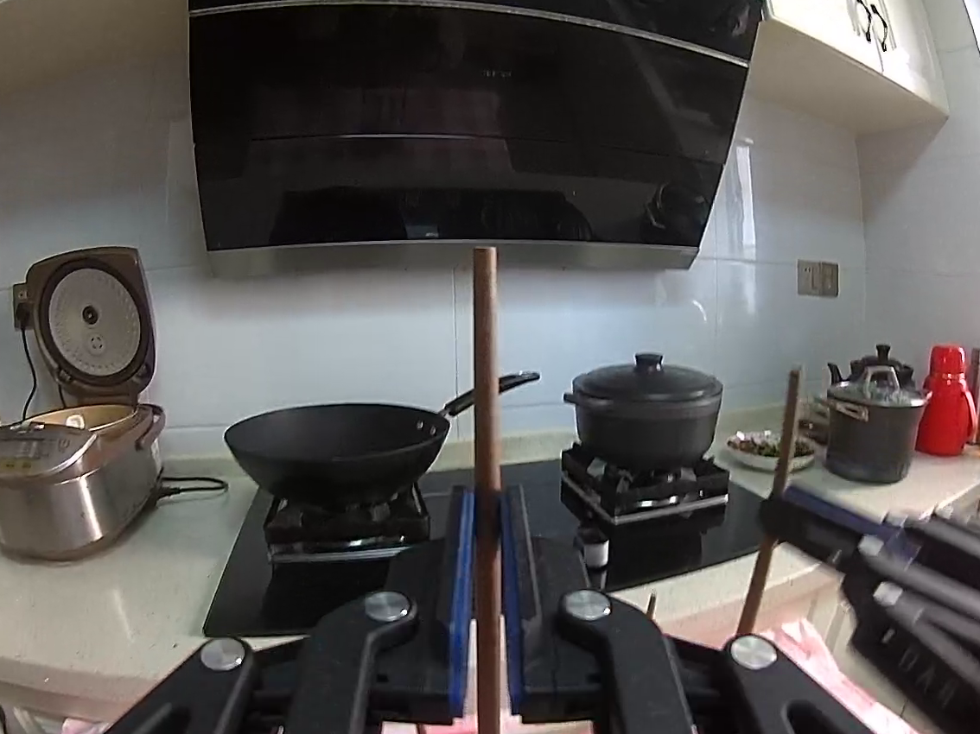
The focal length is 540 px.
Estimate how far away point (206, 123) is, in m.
0.64
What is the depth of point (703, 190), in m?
0.90
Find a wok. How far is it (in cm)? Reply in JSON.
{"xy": [309, 472], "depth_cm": 58.3}
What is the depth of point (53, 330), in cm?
71.3
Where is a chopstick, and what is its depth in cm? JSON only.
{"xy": [794, 378], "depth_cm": 16.7}
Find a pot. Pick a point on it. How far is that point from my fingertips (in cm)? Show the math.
Where the fingertips would meet: at (487, 511), depth ≈ 13.1 cm
Pot: at (645, 414), depth ≈ 70.2 cm
Ahead = object depth − fingertip depth = 70.2 − 13.1 = 57.1 cm
Right of the fingertips ≈ 21.4 cm
Down from the fingertips ≈ 2.2 cm
Straight-line distance = √(ahead² + right² + down²) = √(57.1² + 21.4² + 2.2²) = 61.0 cm
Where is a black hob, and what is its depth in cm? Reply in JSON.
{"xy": [262, 597], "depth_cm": 52.4}
